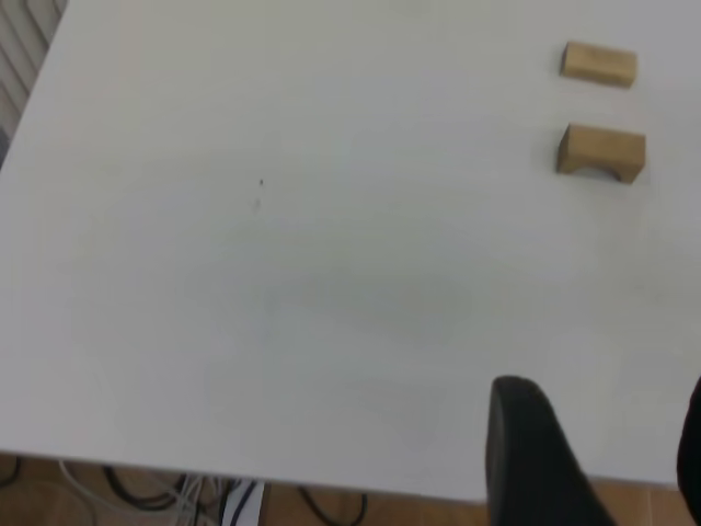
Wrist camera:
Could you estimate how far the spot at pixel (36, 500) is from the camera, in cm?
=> 126 centimeters
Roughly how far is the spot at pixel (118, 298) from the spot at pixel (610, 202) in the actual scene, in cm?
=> 39 centimeters
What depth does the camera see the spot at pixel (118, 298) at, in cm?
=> 50 centimeters
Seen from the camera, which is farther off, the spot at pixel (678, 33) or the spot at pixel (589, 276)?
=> the spot at pixel (678, 33)
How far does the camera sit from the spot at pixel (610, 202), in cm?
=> 55 centimeters
